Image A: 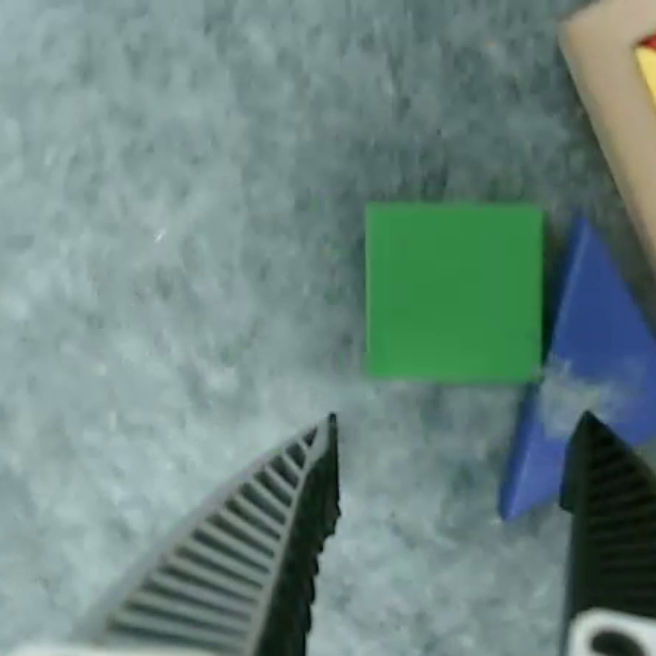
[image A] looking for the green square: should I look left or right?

right

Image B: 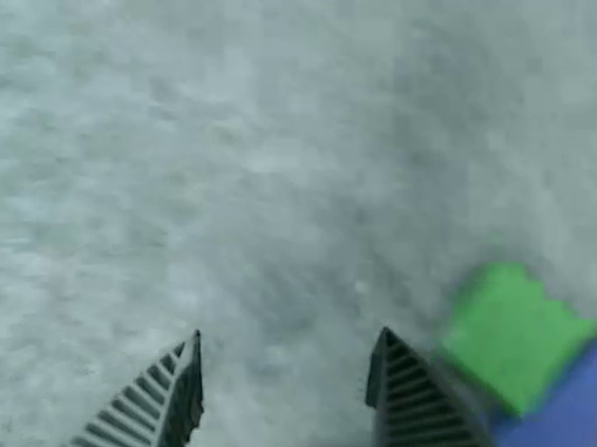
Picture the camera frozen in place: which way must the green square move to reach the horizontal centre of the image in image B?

left

